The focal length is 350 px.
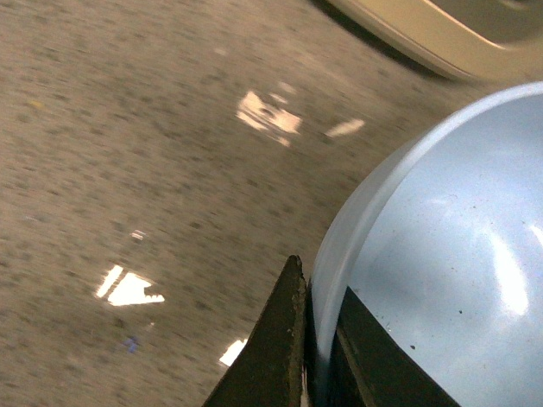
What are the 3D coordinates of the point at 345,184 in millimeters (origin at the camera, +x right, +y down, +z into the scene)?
(32, -8, 150)

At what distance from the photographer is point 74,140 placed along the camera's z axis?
0.419ft

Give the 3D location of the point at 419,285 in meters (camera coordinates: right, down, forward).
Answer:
(0.055, 0.030, 0.126)

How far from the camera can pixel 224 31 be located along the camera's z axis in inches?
5.63

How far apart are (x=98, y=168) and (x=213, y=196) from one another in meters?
0.044

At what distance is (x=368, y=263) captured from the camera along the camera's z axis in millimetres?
119

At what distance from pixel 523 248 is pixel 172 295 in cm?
13.6

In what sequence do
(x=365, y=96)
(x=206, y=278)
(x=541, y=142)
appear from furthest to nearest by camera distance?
1. (x=365, y=96)
2. (x=206, y=278)
3. (x=541, y=142)

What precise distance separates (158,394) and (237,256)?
0.059 metres

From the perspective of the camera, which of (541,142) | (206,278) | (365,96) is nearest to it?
(541,142)

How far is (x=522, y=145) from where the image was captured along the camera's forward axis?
11.0 centimetres

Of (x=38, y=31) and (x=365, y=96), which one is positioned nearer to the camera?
(x=38, y=31)

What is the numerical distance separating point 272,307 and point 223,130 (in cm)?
8.5

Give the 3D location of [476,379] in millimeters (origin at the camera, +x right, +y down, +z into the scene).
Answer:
(76, 66, 126)

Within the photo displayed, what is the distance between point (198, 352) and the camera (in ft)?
0.432

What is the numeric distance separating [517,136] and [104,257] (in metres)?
0.146

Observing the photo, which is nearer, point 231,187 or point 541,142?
point 541,142

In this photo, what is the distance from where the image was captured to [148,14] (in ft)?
0.449

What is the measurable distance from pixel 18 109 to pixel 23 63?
0.056 ft

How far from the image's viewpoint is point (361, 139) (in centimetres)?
15.3

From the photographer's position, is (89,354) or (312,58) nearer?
(89,354)

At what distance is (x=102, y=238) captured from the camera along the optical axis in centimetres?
12.7

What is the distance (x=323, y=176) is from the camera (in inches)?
5.82
